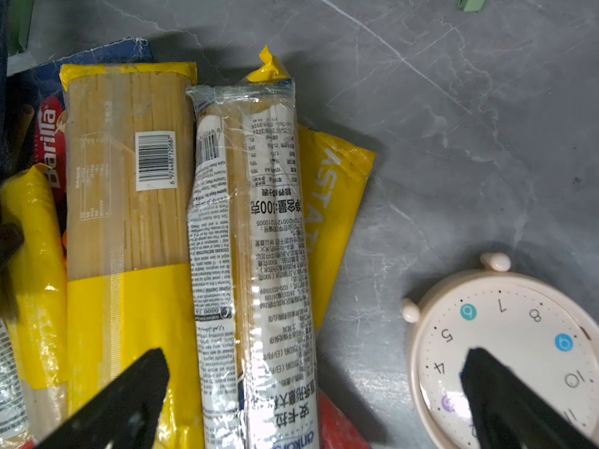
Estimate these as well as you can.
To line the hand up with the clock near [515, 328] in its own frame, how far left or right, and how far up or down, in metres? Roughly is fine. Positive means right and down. (0.14, 0.08)
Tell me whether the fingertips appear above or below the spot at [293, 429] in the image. Above.
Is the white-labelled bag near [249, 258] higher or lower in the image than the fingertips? Higher.
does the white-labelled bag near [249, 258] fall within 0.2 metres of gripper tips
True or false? True.
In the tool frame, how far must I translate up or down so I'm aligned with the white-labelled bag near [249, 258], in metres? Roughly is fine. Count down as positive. 0.03
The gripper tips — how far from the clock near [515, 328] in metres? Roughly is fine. 0.17
